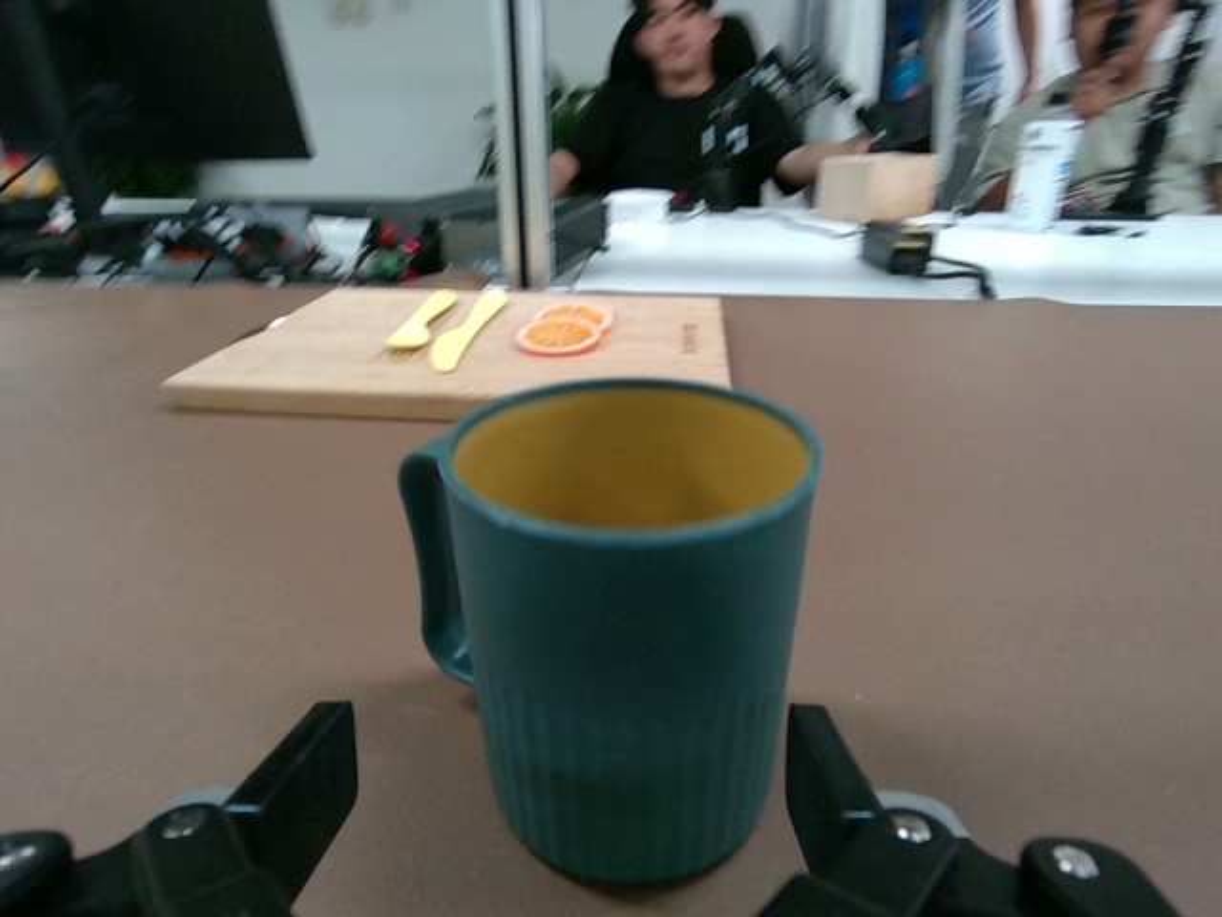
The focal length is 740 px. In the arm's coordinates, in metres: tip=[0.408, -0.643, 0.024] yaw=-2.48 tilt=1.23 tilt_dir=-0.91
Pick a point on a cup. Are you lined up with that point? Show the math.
Cup: at (617, 749)
Going straight down, the gripper lands at: (574, 843)
Error right in the picture ~ 0.011 m
Error up in the picture ~ -0.014 m, after correcting for the viewing angle (in raw pixels, the point is above the landing spot)
Picture right, in the arm's axes = (cos(yaw), sin(yaw)) = (cos(-2.48), sin(-2.48)) = (-0.789, -0.614)
Picture up, in the arm's axes = (-sin(yaw), cos(yaw)) = (0.614, -0.789)
Move = error right * picture right + error up * picture up = 0.011 * (-0.789, -0.614) + (-0.014) * (0.614, -0.789) = (-0.017, 0.004) m
Target = tip + move = (0.408, -0.643) + (-0.017, 0.004) = (0.391, -0.639) m
Distance to move = sqrt((-0.017)**2 + 0.004**2) = 0.017 m
Lined up (within 0.02 m)? 0.017 < 0.02, so yes
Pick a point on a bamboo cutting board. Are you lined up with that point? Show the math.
Bamboo cutting board: at (325, 362)
Going straight down, the gripper lands at: (574, 843)
Error right in the picture ~ -0.169 m
Error up in the picture ~ 0.323 m
Picture right, in the arm's axes = (cos(yaw), sin(yaw)) = (cos(-2.48), sin(-2.48)) = (-0.789, -0.614)
Picture up, in the arm's axes = (-sin(yaw), cos(yaw)) = (0.614, -0.789)
Move = error right * picture right + error up * picture up = -0.169 * (-0.789, -0.614) + 0.323 * (0.614, -0.789) = (0.332, -0.151) m
Target = tip + move = (0.408, -0.643) + (0.332, -0.151) = (0.740, -0.794) m
Distance to move = sqrt(0.332**2 + (-0.151)**2) = 0.365 m
Lined up (within 0.02 m)? 0.365 >= 0.02, so no
